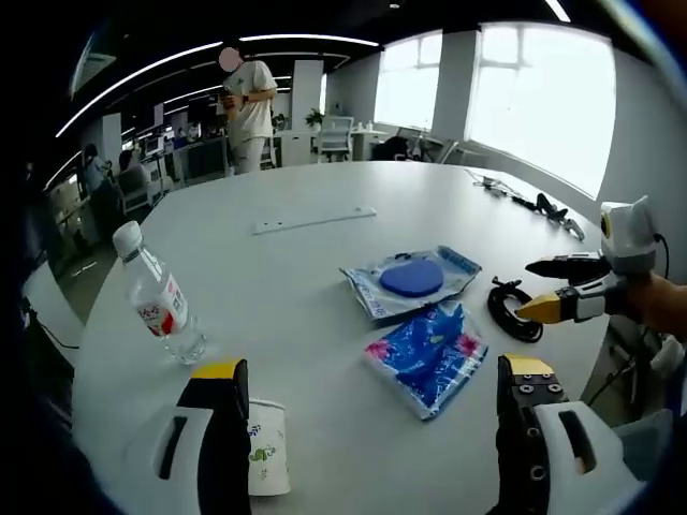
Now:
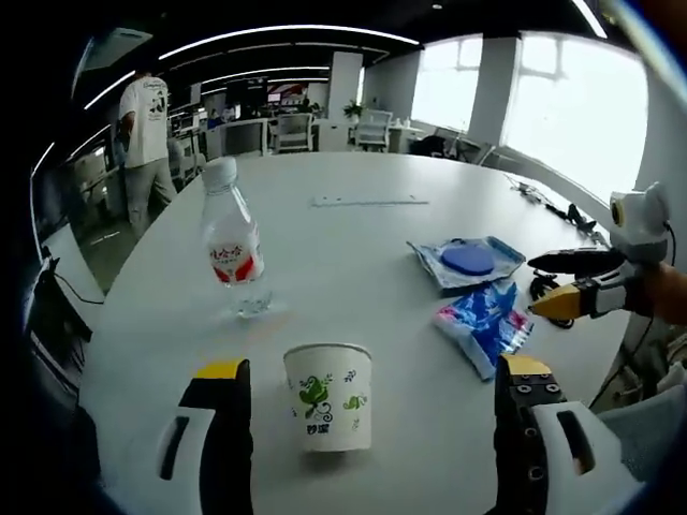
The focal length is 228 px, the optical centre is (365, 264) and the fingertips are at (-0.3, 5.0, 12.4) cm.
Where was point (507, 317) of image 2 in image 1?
[454, 343]
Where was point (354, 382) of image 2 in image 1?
[260, 435]
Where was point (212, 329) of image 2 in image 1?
[160, 376]
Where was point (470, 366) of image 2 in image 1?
[404, 406]
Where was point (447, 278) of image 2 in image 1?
[383, 305]
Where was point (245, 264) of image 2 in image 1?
[166, 320]
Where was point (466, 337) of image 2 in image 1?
[393, 378]
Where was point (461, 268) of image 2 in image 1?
[401, 291]
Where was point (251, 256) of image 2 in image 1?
[170, 313]
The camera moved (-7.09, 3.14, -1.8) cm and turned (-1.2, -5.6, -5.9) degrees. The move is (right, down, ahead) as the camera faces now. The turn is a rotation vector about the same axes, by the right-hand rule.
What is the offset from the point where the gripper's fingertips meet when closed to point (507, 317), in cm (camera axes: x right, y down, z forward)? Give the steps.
Match in image 1: (454, 343)
Lens distortion: too large to triangulate
Depth ≈ 26.7 cm
Right of the camera ≈ 19.7 cm
Down from the camera ≈ 7.3 cm
From the fingertips = (right, down, depth) - fingertips = (19.7, 7.3, 26.7) - (-0.3, 5.0, 12.4) = (20.0, 2.3, 14.3) cm
Would closing now pinch that exact spot? no
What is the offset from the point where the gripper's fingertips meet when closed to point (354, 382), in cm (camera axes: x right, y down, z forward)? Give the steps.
Match in image 1: (260, 435)
Lens distortion: too large to triangulate
Depth ≈ 14.7 cm
Right of the camera ≈ -0.8 cm
Down from the camera ≈ 8.4 cm
From the fingertips = (right, down, depth) - fingertips = (-0.8, 8.4, 14.7) - (-0.3, 5.0, 12.4) = (-0.5, 3.4, 2.3) cm
Would closing now pinch that exact spot? no
